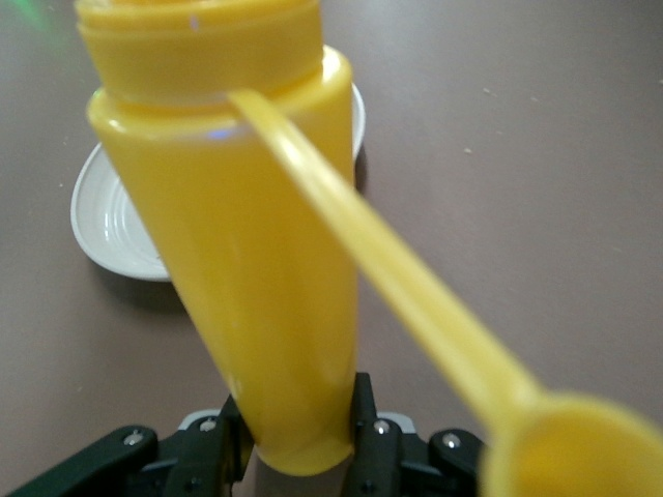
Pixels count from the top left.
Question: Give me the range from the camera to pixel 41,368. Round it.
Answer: 0.22m

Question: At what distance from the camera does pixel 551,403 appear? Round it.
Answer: 0.14m

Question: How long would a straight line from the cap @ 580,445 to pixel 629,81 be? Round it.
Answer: 0.25m

